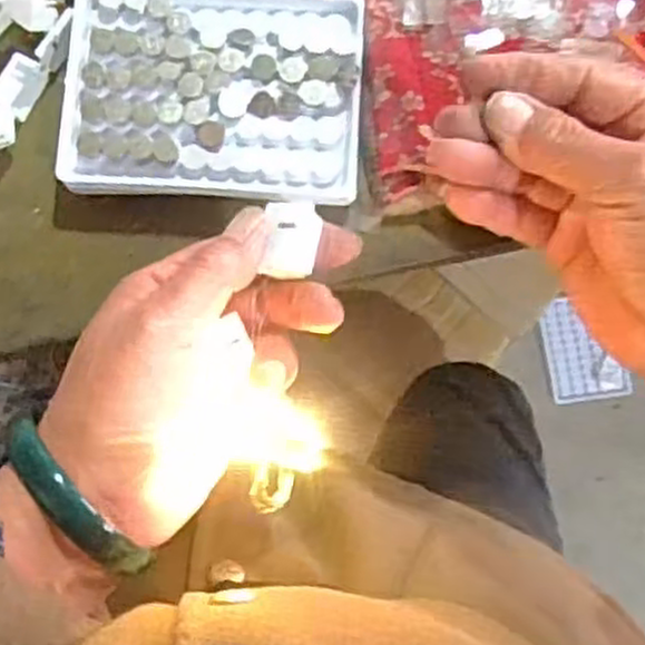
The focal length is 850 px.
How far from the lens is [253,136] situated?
373mm

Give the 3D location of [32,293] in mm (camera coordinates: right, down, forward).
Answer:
(-132, -13, 377)

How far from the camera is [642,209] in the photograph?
0.285 metres

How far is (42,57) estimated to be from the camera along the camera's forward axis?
38.0 cm

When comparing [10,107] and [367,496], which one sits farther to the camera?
[367,496]

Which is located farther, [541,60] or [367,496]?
[367,496]

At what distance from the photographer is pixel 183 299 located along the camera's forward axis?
28.2 cm

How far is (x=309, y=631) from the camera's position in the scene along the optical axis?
0.247 metres

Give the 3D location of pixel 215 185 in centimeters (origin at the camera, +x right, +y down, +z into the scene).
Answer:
(-4.7, -6.0, 37.3)

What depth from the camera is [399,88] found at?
0.380m

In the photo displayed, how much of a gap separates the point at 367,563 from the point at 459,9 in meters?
0.248

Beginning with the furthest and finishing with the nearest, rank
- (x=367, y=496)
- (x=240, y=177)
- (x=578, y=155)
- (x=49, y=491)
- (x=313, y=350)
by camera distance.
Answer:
1. (x=313, y=350)
2. (x=367, y=496)
3. (x=240, y=177)
4. (x=578, y=155)
5. (x=49, y=491)

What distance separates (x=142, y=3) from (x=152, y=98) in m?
0.046

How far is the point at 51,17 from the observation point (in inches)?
14.71

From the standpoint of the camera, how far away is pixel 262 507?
35.0 centimetres

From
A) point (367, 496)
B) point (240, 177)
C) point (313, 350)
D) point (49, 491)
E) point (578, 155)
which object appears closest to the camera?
point (49, 491)

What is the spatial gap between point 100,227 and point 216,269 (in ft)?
0.393

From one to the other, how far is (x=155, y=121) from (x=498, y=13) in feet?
0.519

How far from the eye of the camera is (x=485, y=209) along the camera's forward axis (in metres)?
0.326

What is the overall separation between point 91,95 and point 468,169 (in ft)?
0.558

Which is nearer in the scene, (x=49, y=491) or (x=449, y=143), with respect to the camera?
(x=49, y=491)

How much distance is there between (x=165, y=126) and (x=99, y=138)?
2.9cm

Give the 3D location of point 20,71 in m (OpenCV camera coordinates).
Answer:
(-0.137, -0.114, 0.378)
